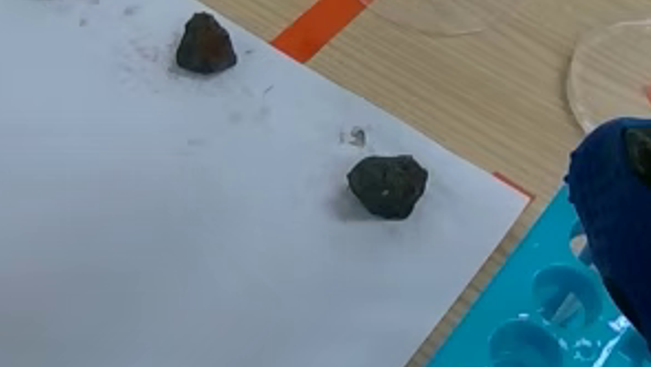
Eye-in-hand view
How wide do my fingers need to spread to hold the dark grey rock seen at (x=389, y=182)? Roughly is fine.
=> approx. 3 centimetres
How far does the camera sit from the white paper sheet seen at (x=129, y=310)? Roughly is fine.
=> approx. 31 centimetres
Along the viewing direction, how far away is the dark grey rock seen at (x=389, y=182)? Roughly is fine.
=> approx. 33 centimetres
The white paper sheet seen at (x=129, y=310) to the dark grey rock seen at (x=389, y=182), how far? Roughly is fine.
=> approx. 11 centimetres
